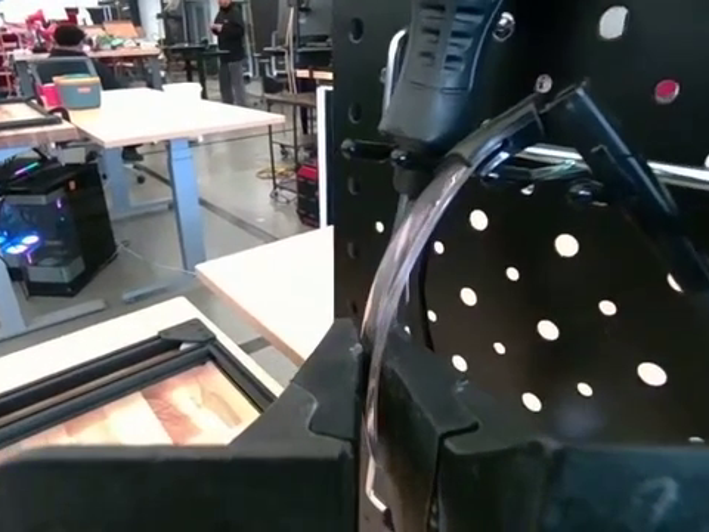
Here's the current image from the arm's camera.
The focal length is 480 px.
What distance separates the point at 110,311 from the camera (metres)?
About 2.022 metres

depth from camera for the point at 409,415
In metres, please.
About 0.073 metres

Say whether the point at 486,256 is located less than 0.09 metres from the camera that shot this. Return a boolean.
False

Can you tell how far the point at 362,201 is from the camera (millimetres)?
About 164 millimetres

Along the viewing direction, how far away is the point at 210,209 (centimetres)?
About 309.6 centimetres

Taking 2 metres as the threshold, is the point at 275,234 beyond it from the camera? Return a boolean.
True

